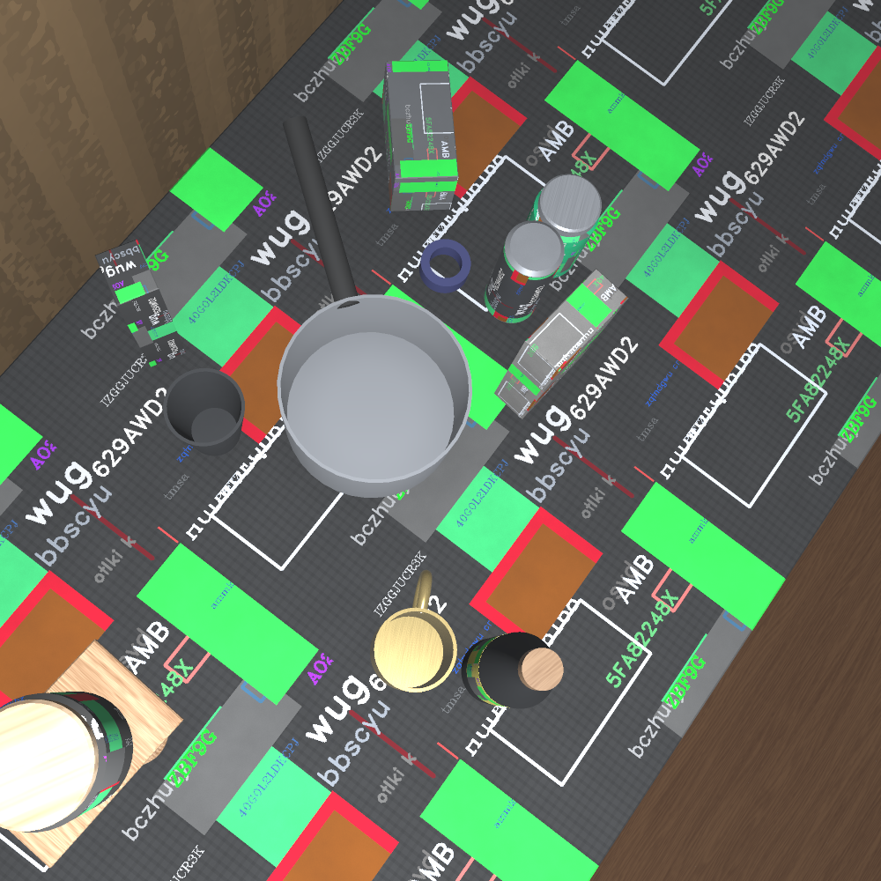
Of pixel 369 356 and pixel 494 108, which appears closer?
pixel 369 356

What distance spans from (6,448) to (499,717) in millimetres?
514

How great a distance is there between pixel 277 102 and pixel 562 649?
2.000ft

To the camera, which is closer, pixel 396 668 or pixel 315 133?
pixel 396 668

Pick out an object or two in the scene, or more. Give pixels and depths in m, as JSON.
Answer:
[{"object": "mug", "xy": [414, 645], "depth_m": 0.989}, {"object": "box", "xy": [559, 343], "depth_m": 0.890}]

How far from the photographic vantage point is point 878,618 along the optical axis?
6.591 feet

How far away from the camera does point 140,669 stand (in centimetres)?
96.3

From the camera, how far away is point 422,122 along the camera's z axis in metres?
1.02

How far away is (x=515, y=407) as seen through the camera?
1035 millimetres

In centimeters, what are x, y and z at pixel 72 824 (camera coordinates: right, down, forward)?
(-23.8, 24.8, 70.0)

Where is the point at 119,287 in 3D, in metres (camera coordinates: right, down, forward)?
(-0.254, -0.121, 0.855)

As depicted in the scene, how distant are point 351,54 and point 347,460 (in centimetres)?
42.7

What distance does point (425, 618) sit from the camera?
96.5 centimetres

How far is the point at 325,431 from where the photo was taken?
102.2 centimetres

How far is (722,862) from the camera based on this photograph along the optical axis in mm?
1886

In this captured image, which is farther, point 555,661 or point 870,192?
point 870,192

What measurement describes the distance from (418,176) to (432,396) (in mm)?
207

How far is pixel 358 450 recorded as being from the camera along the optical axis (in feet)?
3.35
